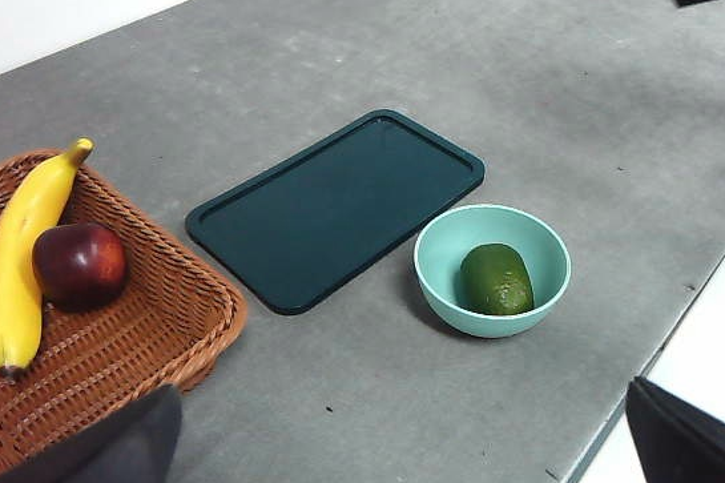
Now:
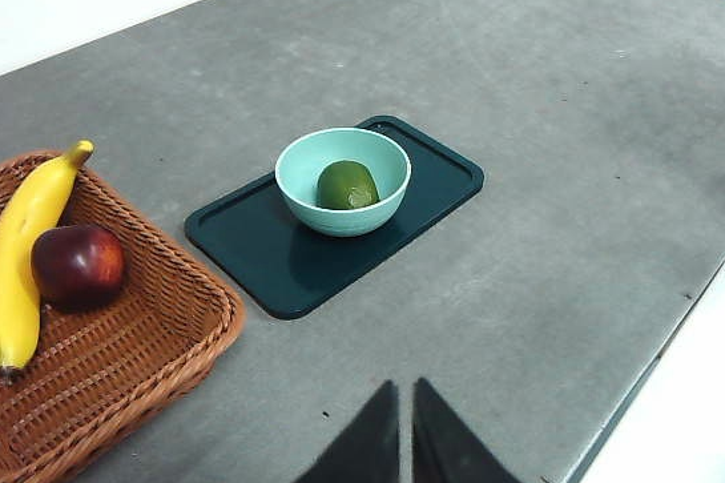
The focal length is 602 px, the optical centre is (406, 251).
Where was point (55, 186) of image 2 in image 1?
[55, 185]
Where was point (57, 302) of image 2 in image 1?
[59, 301]
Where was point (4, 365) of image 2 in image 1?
[7, 364]
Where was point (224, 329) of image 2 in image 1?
[226, 326]
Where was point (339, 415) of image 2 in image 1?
[343, 410]
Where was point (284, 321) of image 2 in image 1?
[285, 317]
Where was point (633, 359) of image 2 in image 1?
[637, 351]
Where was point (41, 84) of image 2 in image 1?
[40, 83]
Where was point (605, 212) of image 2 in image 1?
[607, 203]
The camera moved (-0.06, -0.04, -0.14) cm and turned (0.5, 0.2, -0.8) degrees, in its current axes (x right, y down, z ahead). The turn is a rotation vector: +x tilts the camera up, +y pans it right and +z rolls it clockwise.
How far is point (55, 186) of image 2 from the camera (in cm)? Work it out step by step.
Same point in image 1: (55, 185)
Lens distortion: small
Corrected for the turn = (55, 185) rotated by (-0.5, -0.2, 0.8) degrees = (53, 185)
Shift in x = 53 - 55 = -2 px, too small to triangulate
Estimated depth ≈ 49.4 cm
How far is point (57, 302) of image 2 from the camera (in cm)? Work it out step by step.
Same point in image 1: (59, 301)
Lens distortion: small
Corrected for the turn = (59, 301) rotated by (-0.5, -0.2, 0.8) degrees = (55, 302)
Shift in x = 55 - 57 = -2 px, too small to triangulate
Estimated depth ≈ 45.7 cm
